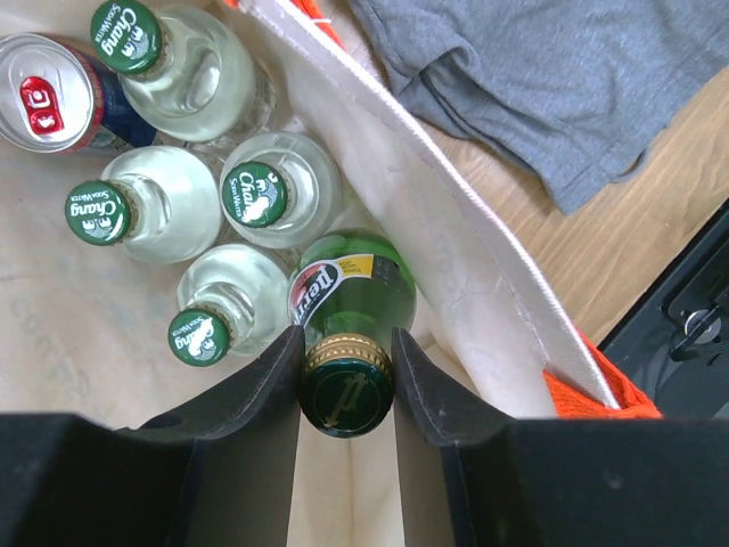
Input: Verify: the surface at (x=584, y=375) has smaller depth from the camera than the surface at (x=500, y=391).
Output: yes
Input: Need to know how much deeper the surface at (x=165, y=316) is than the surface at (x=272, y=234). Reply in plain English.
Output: The surface at (x=165, y=316) is more remote from the camera than the surface at (x=272, y=234) by 4.7 cm.
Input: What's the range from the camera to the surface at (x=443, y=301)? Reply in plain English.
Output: Looking through the camera, the surface at (x=443, y=301) is about 20.1 cm away.
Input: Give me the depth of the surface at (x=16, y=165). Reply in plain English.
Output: The camera is separated from the surface at (x=16, y=165) by 21.6 cm.
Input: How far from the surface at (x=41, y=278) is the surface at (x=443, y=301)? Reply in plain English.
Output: Going straight from the surface at (x=443, y=301) to the surface at (x=41, y=278) covers 18.2 cm.
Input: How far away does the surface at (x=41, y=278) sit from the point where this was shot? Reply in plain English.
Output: The range from the camera to the surface at (x=41, y=278) is 19.9 cm.
